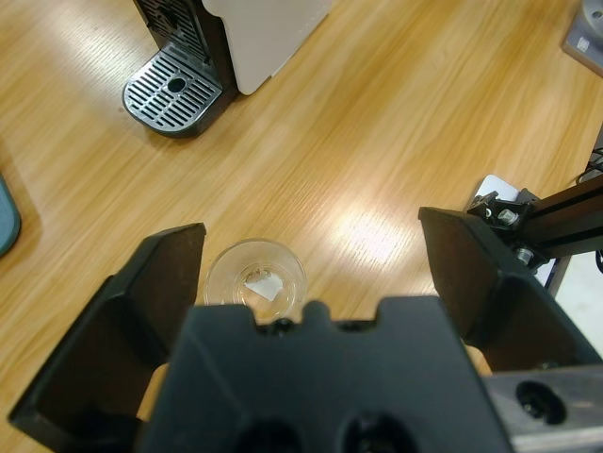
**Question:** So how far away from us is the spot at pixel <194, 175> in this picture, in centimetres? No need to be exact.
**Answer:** 30

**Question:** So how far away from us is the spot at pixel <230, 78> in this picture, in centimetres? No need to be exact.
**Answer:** 28

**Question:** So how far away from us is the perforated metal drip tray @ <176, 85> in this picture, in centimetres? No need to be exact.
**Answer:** 29

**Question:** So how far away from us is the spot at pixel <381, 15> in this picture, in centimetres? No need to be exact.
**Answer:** 36

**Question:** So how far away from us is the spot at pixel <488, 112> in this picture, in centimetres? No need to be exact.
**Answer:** 35

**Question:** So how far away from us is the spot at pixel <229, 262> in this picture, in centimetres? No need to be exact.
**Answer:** 22

